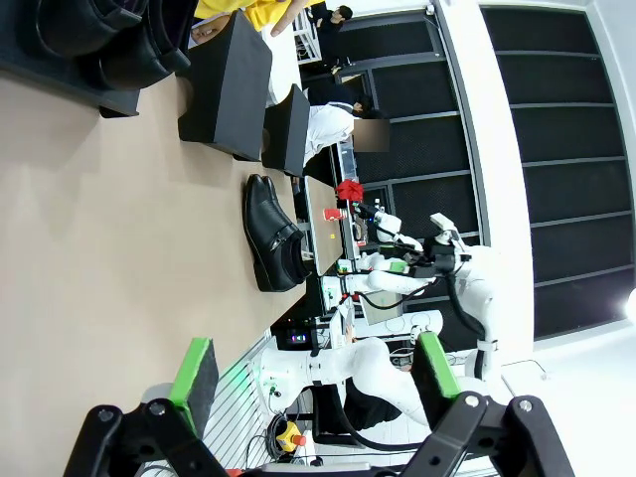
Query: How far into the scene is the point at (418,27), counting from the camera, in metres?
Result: Roughly 4.631 metres
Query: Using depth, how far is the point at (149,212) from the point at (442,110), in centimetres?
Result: Roughly 511.0 centimetres
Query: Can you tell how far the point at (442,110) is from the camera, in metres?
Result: Roughly 4.737 metres
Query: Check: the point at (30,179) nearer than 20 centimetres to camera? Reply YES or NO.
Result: NO
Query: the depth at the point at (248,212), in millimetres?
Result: Roughly 767 millimetres
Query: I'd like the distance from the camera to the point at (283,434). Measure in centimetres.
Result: Roughly 106.0 centimetres
